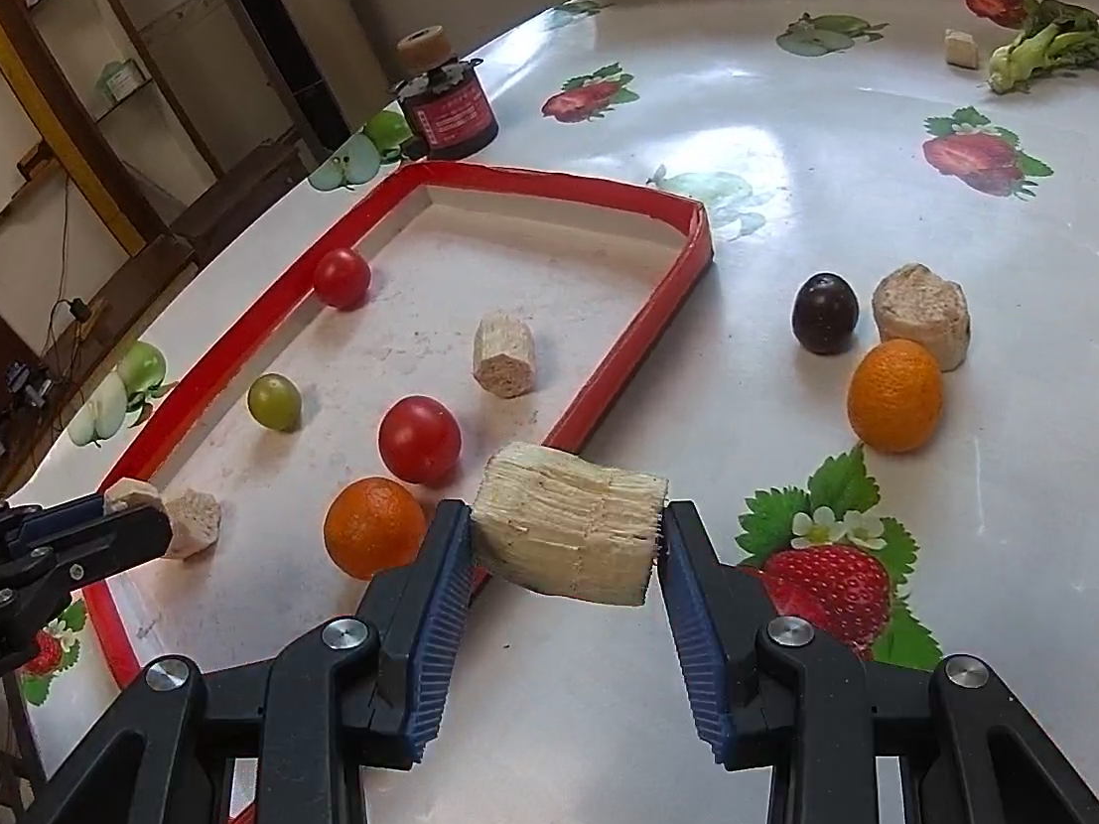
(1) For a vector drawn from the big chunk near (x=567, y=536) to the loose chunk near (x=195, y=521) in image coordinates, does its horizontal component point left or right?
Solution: Left.
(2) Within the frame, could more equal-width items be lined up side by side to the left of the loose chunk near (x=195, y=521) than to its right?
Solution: No.
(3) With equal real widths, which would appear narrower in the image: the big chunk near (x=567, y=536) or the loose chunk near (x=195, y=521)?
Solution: The loose chunk.
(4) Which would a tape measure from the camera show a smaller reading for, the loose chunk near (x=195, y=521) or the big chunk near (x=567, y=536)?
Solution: The big chunk.
